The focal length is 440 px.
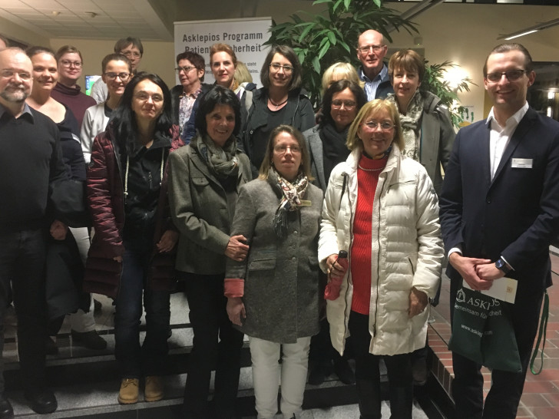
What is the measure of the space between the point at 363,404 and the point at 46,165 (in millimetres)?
1919

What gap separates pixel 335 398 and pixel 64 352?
1.67m

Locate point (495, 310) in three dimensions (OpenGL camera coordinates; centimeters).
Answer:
(86, -40, -176)

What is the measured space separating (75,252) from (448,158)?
6.84 ft

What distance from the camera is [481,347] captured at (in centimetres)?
179

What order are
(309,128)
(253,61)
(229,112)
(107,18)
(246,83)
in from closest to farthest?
1. (229,112)
2. (309,128)
3. (246,83)
4. (253,61)
5. (107,18)

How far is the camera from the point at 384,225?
181 centimetres

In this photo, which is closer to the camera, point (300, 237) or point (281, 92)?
point (300, 237)

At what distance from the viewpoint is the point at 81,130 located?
280 centimetres

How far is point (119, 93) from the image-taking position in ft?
8.97

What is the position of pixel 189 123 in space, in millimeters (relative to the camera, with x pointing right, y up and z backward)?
(-578, 553, -2816)

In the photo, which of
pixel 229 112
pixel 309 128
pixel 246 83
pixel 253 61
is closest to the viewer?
pixel 229 112

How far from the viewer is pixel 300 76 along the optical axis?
2.63 metres

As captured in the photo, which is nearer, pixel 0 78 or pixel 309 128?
pixel 0 78

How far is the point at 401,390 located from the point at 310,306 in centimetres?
53

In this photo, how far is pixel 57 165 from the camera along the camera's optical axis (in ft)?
7.58

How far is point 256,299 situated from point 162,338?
69 centimetres

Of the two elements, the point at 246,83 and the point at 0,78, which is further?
the point at 246,83

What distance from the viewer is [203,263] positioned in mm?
2090

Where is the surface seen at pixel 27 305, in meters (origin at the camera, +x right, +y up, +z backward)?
(-1.29, -0.49, -2.25)

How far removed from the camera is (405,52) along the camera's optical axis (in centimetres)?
230

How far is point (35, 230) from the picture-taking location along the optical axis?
7.25ft

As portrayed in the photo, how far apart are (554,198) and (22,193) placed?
7.53 ft
